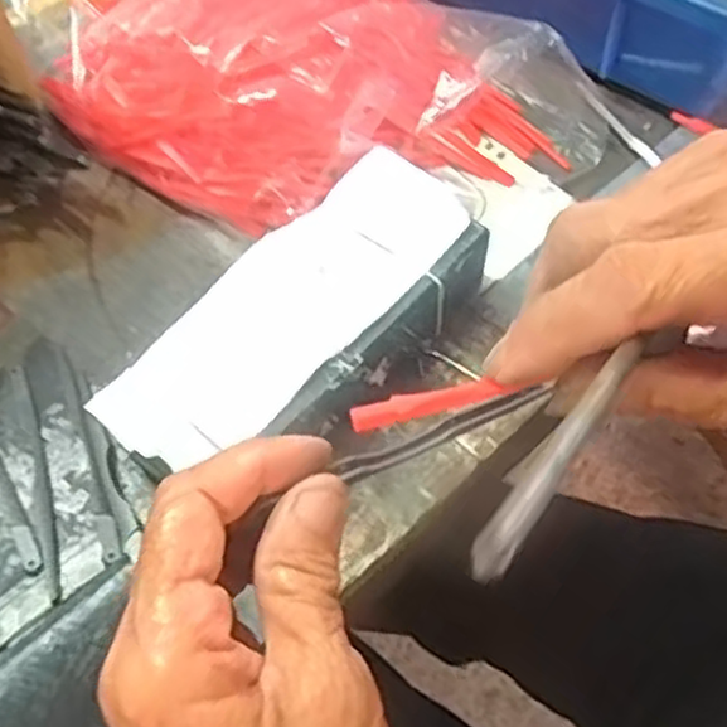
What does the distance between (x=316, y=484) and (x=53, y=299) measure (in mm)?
216

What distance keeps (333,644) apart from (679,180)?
12.8 centimetres

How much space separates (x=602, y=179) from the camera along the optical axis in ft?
1.369

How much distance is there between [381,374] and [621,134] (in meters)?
0.182

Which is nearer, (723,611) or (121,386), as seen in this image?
(121,386)

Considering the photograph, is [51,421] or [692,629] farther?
[692,629]

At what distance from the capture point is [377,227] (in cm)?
34.5

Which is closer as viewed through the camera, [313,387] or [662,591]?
[313,387]

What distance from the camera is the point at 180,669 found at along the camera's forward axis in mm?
183

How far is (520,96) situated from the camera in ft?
1.440

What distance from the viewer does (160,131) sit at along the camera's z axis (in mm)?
396

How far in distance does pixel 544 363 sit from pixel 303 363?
0.138 m

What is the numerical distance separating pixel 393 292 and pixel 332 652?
165mm

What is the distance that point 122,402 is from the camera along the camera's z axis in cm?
30.9

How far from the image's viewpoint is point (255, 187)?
392 millimetres

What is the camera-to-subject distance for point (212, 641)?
18.8cm

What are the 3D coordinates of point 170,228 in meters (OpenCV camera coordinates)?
(-0.088, -0.062, 0.406)

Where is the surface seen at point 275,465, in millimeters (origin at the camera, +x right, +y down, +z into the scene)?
(-21, 25, 218)

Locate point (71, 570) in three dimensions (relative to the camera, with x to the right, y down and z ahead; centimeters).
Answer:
(-10.4, 7.3, 32.6)

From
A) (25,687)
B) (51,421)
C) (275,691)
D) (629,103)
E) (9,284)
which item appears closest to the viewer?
(275,691)

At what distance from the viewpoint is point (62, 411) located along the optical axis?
1.181ft

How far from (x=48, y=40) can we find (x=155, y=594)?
1.270 ft

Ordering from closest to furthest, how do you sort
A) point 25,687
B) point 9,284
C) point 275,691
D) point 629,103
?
point 275,691
point 25,687
point 9,284
point 629,103
